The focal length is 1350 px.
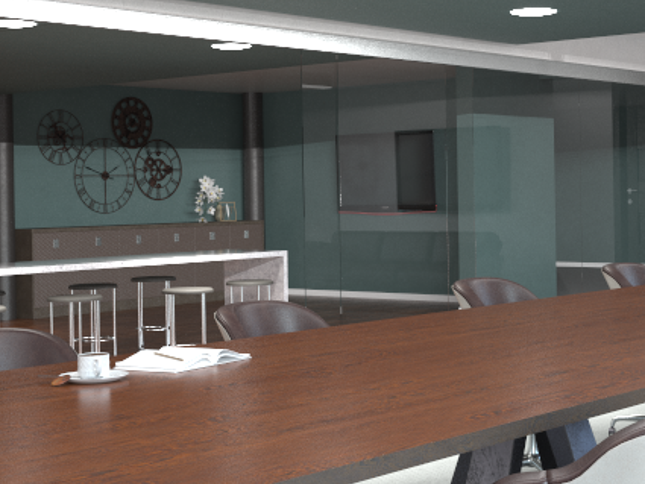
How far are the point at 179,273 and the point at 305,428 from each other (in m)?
11.7

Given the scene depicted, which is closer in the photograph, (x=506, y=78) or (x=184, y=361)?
(x=184, y=361)

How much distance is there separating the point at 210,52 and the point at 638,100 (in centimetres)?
330

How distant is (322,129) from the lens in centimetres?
739

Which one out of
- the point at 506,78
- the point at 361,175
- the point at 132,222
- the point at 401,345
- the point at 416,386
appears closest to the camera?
the point at 416,386

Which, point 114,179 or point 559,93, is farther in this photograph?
point 114,179

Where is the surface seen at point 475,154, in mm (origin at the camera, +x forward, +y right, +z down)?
(8427, 967, -555)

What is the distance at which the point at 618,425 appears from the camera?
20.2ft

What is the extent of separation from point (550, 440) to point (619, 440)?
4.63 ft

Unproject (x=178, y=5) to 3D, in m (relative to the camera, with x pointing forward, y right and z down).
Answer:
(6.49, -0.69, -1.13)

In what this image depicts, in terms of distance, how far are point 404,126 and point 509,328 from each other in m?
4.21

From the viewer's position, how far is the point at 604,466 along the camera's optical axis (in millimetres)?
2040

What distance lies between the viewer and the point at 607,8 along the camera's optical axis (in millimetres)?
6825

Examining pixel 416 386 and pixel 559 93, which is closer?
pixel 416 386

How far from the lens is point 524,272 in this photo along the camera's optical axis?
29.0 feet

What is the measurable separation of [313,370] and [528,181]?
6.07 m

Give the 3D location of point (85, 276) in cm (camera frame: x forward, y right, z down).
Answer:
(1301, -222, 32)

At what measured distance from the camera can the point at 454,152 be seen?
8261 millimetres

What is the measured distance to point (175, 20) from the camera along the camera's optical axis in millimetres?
6570

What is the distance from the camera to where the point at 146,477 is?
1.92 meters

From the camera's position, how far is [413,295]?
798cm

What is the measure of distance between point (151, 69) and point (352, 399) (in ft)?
25.2

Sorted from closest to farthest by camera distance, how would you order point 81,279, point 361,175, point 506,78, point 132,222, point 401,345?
1. point 401,345
2. point 361,175
3. point 506,78
4. point 81,279
5. point 132,222
